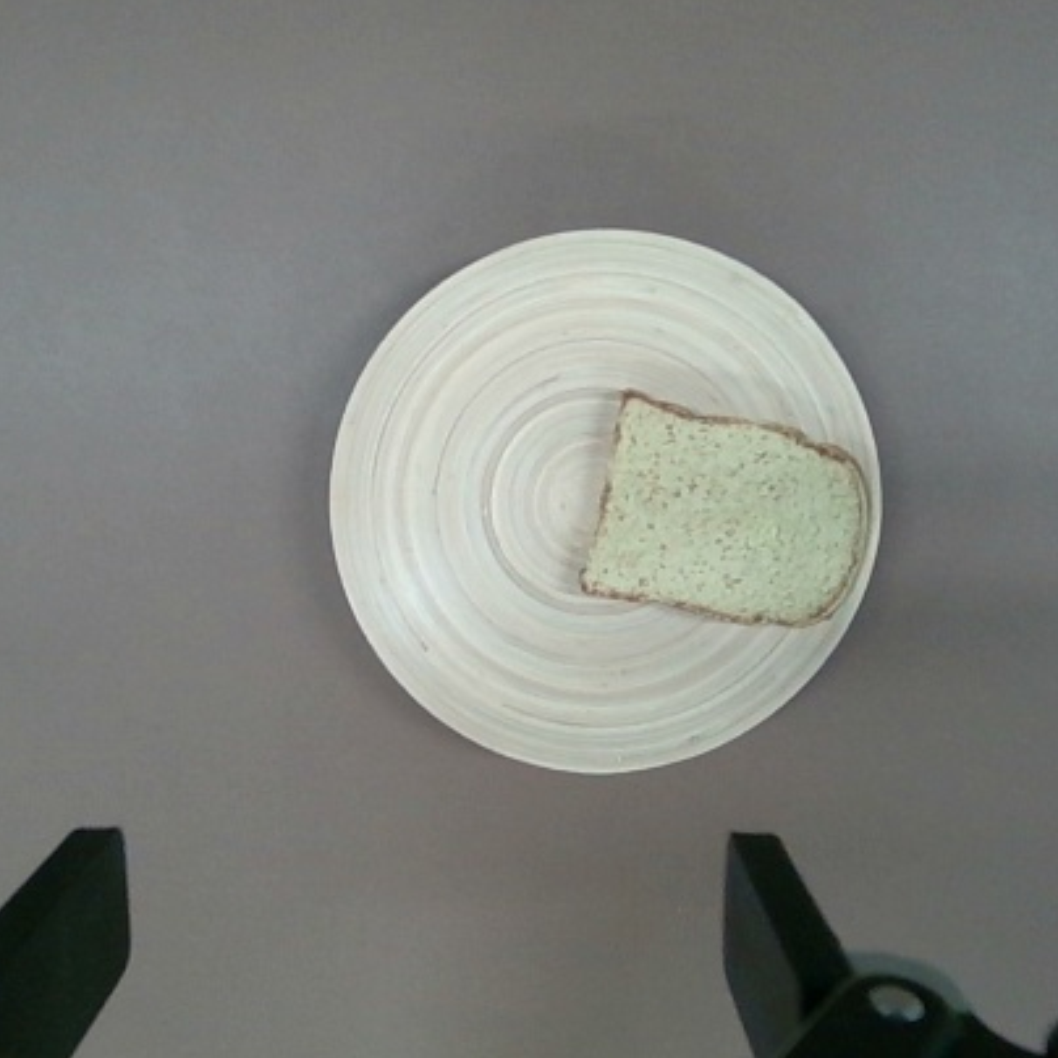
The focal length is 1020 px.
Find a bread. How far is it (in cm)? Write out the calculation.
Pixel: (729, 517)
Opposite edges: (603, 490), (861, 548)
Size in the image = sqrt((861 - 603)^2 + (548 - 490)^2) = 264 px
Actual size ≈ 14.0 cm
Distance from the camera = focal length * actual size / size in the image = 1020 * 14.0 / 264 = 54.1 cm
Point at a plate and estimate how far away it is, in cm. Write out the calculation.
Pixel: (472, 443)
Opposite edges: (411, 693), (798, 306)
Size in the image = sqrt((798 - 411)^2 + (693 - 306)^2) = 547 px
Actual size ≈ 30.0 cm
Distance from the camera = focal length * actual size / size in the image = 1020 * 30.0 / 547 = 55.9 cm
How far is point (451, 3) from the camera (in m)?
0.565
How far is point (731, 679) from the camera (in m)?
0.568
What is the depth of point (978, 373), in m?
0.580
